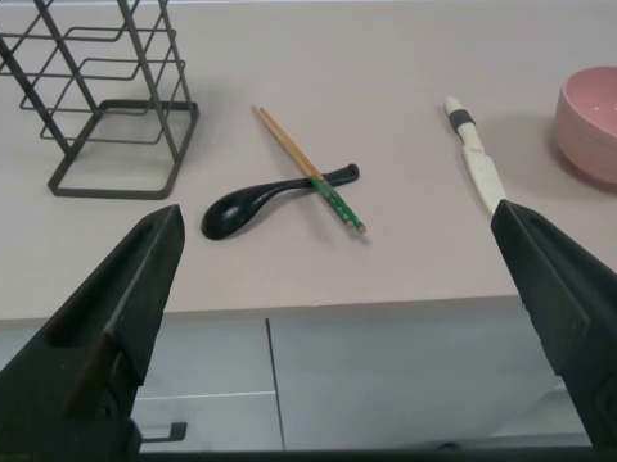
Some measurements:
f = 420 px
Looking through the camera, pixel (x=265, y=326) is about 34.0 centimetres away.
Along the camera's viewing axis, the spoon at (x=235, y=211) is 34.2 centimetres out.
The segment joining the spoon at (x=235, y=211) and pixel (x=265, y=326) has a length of 9.7 centimetres.
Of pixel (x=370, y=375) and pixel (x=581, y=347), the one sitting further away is pixel (x=370, y=375).
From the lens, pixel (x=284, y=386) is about 47.4 centimetres away.
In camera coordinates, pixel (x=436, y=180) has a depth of 40.6 centimetres.
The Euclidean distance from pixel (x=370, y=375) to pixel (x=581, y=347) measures 40.1 centimetres.
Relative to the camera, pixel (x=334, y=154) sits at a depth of 42.5 centimetres.
